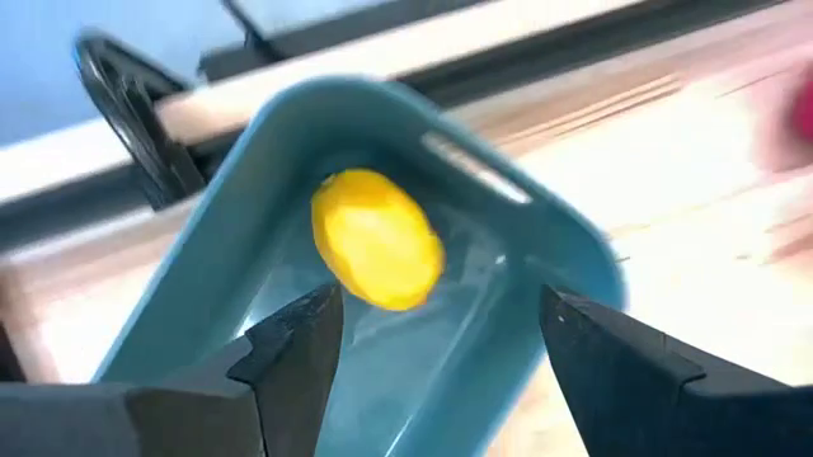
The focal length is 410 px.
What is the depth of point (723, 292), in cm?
23.7
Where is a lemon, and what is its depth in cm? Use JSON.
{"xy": [379, 248], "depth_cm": 16.8}
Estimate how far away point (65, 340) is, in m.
0.207
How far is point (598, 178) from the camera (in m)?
0.226
